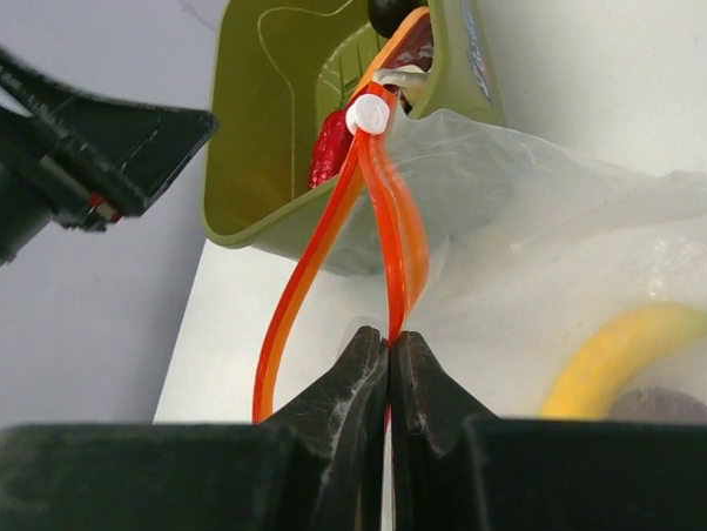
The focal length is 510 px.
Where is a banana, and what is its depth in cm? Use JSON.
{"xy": [632, 345], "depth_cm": 35.0}
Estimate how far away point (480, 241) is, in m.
0.416
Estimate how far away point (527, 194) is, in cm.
41.0
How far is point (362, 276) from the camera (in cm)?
54.6
